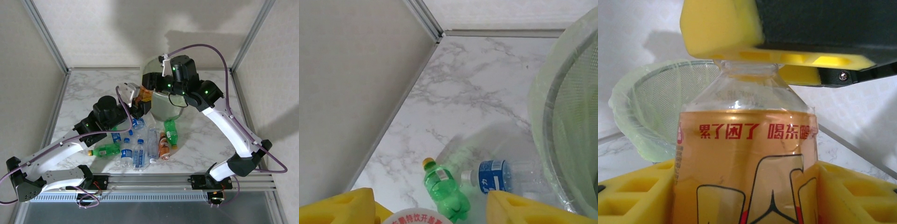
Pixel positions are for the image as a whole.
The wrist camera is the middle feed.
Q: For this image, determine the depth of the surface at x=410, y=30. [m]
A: 0.825 m
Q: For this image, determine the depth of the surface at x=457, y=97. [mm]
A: 666 mm
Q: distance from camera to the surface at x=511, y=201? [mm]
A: 82 mm
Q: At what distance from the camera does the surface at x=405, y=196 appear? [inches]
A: 23.3 in
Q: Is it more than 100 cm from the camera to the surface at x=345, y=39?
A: no
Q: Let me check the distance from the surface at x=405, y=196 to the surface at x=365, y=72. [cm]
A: 37.9 cm
